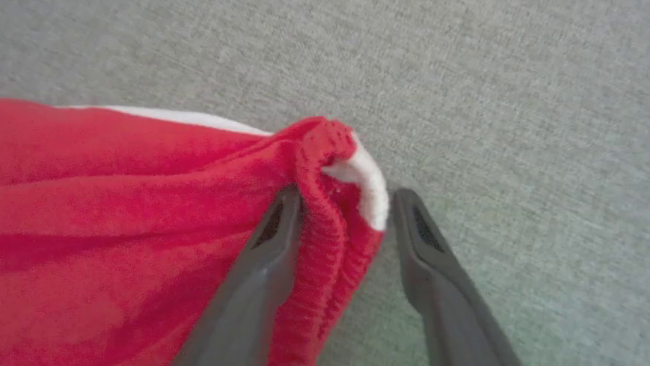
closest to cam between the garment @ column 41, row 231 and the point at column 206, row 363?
Pretty sure it's the point at column 206, row 363.
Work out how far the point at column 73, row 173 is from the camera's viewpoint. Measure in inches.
That's 4.1 inches.
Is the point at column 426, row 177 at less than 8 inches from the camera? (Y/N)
Y
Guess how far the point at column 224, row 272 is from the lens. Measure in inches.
About 4.0 inches.
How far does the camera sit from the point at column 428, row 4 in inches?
Its depth is about 4.3 inches.
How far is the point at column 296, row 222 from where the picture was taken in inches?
3.7 inches.
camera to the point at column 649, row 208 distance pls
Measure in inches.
The camera is 3.9 inches from the point at column 649, row 208.
